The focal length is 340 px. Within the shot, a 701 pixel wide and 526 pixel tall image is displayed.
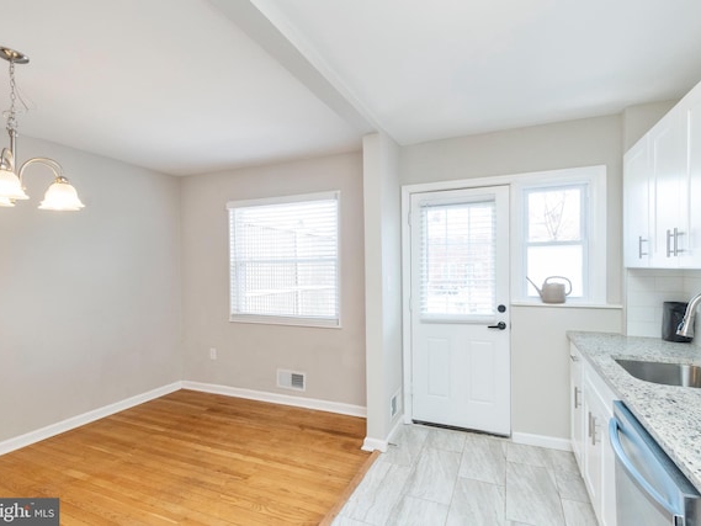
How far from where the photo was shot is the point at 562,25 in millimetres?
1509

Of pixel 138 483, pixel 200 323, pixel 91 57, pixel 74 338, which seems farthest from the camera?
pixel 200 323

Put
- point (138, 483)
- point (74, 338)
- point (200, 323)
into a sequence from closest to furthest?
point (138, 483), point (74, 338), point (200, 323)

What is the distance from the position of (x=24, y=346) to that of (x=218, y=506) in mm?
2253

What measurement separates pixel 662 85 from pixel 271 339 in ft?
12.6

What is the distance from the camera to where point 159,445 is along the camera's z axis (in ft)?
9.48

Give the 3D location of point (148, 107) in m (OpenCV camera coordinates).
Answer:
(-1.41, -1.09, 2.45)

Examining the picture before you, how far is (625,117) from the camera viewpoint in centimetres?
226

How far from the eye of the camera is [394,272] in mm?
2922

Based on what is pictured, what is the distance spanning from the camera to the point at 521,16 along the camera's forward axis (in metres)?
1.46

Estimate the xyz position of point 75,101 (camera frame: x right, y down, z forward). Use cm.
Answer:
(-184, -109, 237)

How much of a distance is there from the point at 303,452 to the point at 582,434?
6.46ft

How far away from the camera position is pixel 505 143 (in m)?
2.67

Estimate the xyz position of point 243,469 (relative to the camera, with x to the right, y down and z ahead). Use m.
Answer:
(-0.77, 1.50, 2.48)

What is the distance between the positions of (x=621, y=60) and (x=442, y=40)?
103 cm

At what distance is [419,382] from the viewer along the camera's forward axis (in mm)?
2993

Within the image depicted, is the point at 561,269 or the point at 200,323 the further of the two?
the point at 200,323

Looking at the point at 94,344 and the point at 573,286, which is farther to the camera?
the point at 94,344

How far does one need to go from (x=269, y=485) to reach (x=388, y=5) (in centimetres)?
281

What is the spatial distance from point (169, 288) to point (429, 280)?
3.11 m

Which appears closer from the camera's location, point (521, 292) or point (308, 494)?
point (308, 494)

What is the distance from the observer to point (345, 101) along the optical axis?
83.4 inches

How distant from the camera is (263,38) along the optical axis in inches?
60.2
